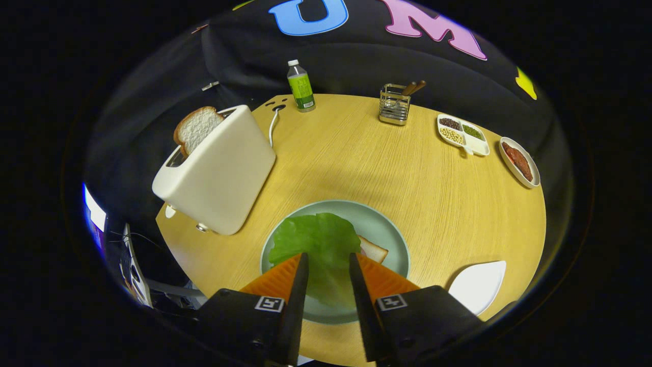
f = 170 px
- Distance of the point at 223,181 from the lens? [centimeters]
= 21.0
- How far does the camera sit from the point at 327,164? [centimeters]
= 32.7
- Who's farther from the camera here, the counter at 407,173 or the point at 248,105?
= point at 248,105
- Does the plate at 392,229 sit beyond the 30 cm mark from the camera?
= No
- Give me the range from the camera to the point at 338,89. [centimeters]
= 54.7
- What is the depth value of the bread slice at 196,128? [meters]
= 0.172
